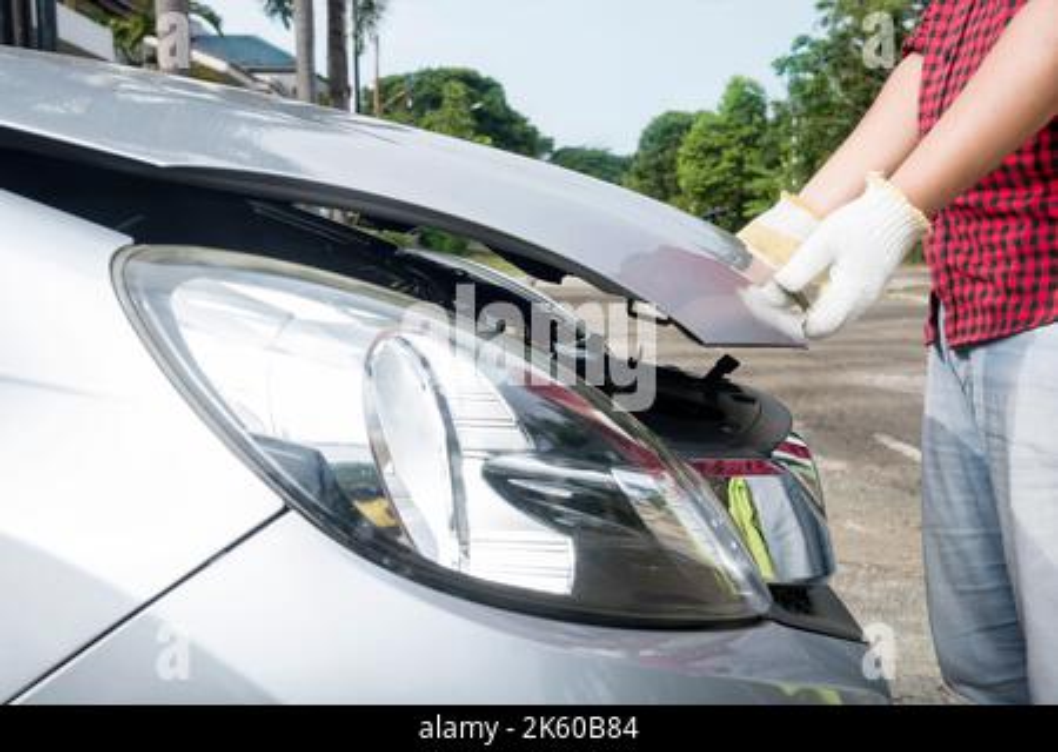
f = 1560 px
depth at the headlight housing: 4.3 feet
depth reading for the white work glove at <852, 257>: 5.1 feet
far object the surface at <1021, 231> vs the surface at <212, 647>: the surface at <1021, 231>
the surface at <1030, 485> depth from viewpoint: 5.3 feet
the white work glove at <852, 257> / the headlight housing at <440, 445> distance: 1.6 feet
